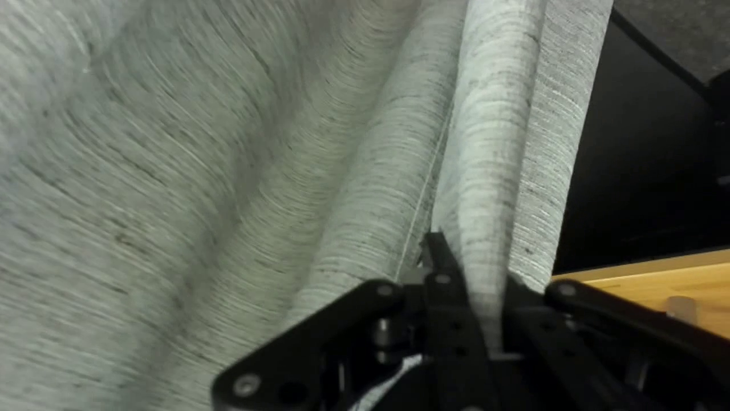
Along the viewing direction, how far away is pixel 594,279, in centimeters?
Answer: Somewhere near 149.7cm.
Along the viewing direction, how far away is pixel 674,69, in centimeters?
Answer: Somewhere near 136.5cm.
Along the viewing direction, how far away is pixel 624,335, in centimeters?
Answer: Somewhere near 10.5cm.
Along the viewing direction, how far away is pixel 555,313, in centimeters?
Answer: Somewhere near 10.3cm.
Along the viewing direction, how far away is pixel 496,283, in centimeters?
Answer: Somewhere near 12.5cm.
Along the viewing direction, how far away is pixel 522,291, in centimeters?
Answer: Somewhere near 12.1cm.
